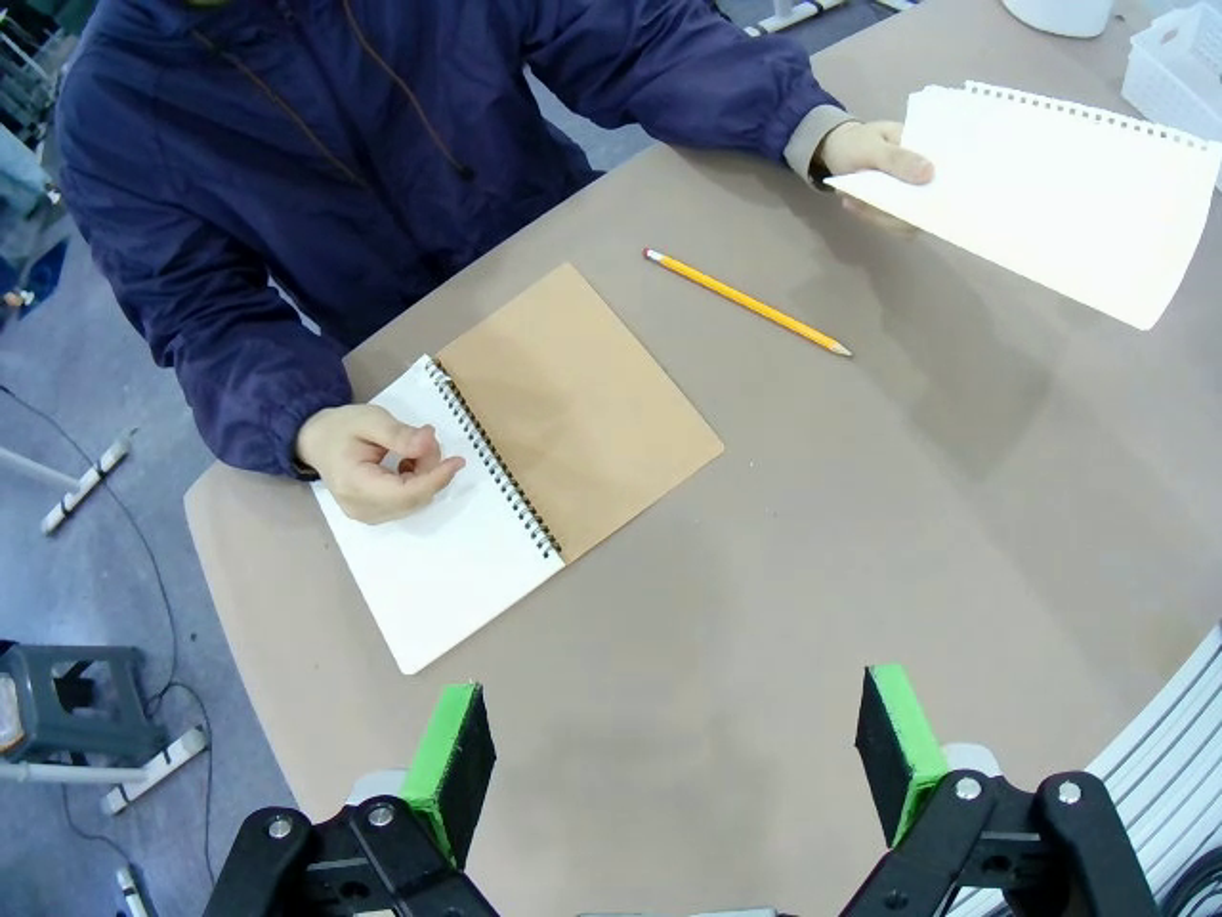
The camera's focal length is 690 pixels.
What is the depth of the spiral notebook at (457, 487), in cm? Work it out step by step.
Real size ≈ 27.9 cm
Edges: (350, 565), (646, 352)
Size in pixels = sqrt((646 - 350)^2 + (565 - 352)^2) = 365 px
Depth = focal length * real size / size in pixels = 690 * 27.9 / 365 = 52.7 cm
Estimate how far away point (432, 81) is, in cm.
48.9
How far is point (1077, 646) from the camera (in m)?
0.38
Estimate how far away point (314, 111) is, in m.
0.45
